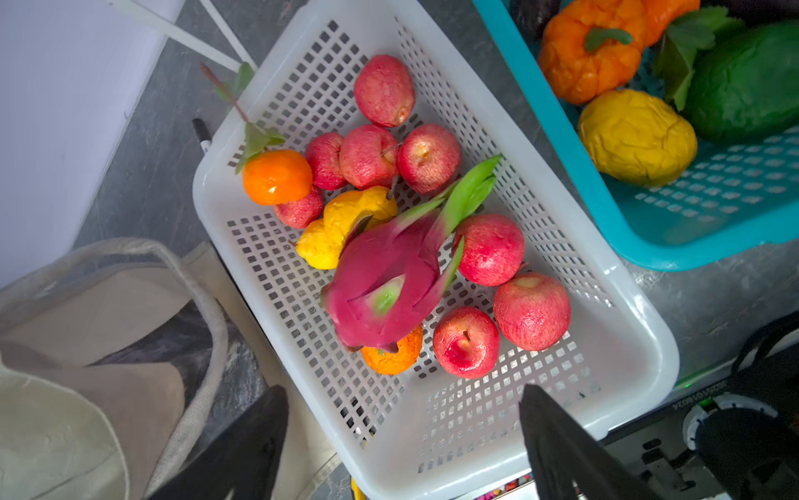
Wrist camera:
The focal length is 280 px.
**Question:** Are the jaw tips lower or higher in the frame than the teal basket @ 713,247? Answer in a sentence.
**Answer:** The jaw tips are lower in the frame.

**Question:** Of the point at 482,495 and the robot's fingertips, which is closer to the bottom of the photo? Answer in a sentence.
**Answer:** The point at 482,495 is closer to the bottom edge than the robot's fingertips.

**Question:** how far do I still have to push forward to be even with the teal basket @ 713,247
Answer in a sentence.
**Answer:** The forward distance from the fingertips along the gripper's pointing direction to the teal basket @ 713,247 is 7.0cm.

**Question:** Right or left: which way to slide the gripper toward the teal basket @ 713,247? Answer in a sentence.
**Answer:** Relative to my fingers, the teal basket @ 713,247 is on my right.

